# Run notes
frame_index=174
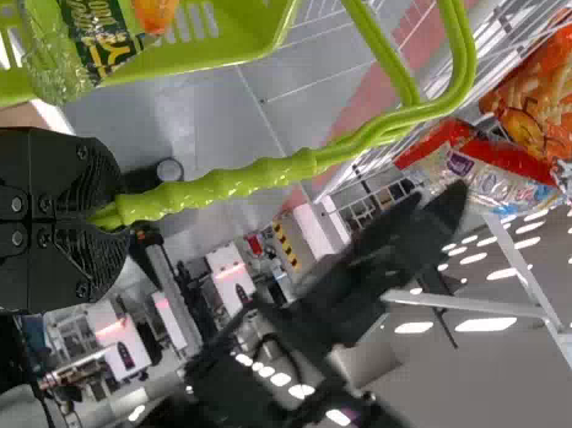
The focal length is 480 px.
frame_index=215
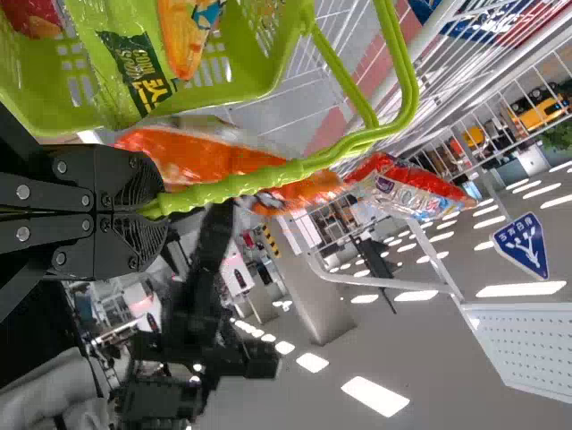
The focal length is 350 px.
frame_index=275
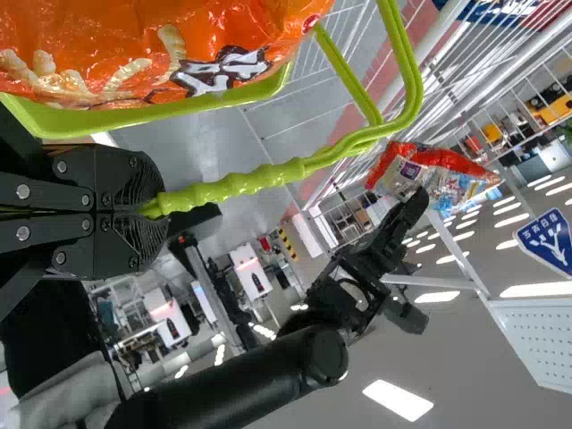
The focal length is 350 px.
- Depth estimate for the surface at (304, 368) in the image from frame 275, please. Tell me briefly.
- Approximately 395 millimeters.
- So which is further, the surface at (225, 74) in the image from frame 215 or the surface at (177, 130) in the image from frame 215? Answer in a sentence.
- The surface at (225, 74) in the image from frame 215 is further away.
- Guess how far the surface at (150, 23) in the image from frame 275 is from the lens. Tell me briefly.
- 133 millimeters.
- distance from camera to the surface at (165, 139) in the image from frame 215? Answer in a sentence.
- It's 208 millimeters away.
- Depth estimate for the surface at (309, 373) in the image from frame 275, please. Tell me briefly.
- Around 393 millimeters.
